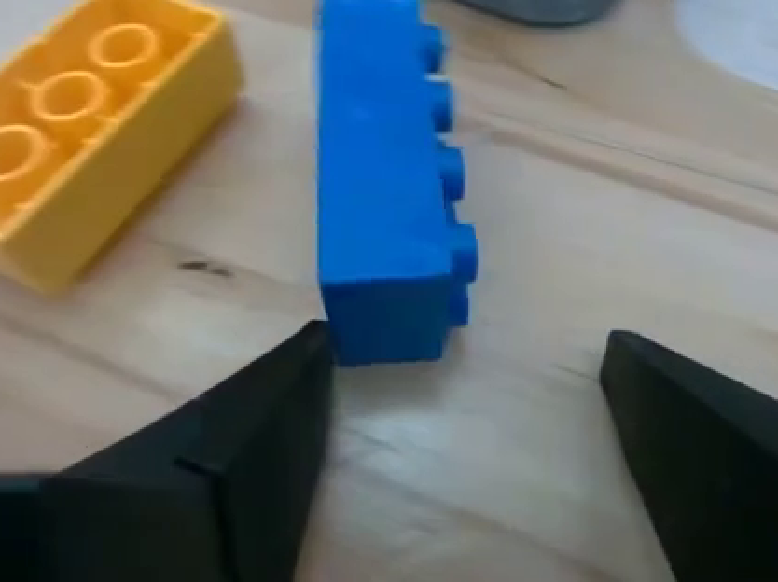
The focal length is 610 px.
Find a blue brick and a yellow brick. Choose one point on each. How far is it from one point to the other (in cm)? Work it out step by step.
Blue brick: at (398, 249), depth ≈ 7.8 cm
Yellow brick: at (45, 153), depth ≈ 9.2 cm
Difference across the image ≈ 5.6 cm
Depth difference = 9.2 - 7.8 = 1.4 cm
Straight-line distance = √(difference across the image² + depth difference²) = √(5.6² + 1.4²) = 5.8 cm
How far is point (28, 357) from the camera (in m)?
0.096
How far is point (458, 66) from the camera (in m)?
0.135
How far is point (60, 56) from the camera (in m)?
0.104
